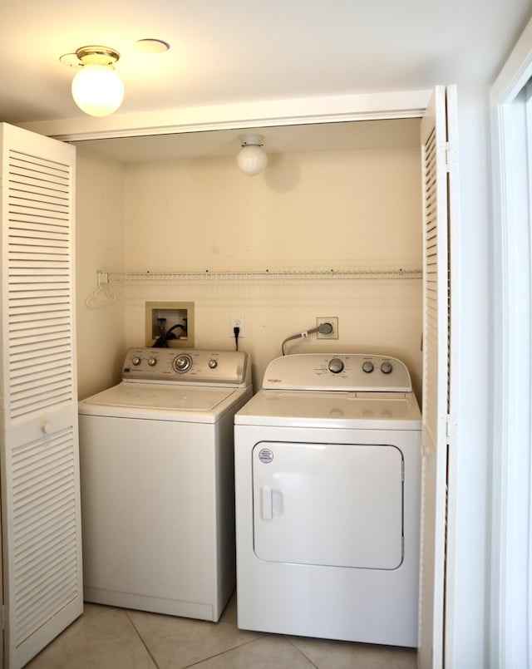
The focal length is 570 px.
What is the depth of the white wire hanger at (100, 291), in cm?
286.3
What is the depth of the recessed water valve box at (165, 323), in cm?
304.7
